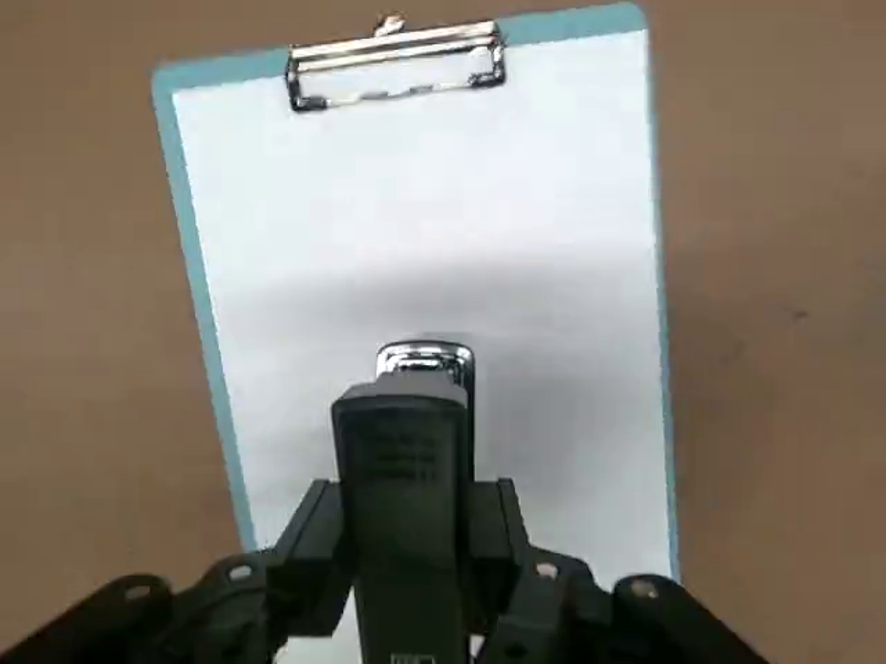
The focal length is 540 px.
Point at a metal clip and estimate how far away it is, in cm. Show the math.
Pixel: (389, 44)
Endpoints: (285, 72), (502, 43)
Size in the image = √((502 − 285)² + (72 − 43)²) = 219 px
Physical size ≈ 9.5 cm
Depth = focal length × physical size ÷ size in the image = 540 × 9.5 ÷ 219 = 23.4 cm
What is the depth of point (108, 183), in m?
0.248
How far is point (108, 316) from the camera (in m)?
0.258
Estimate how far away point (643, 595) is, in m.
0.093
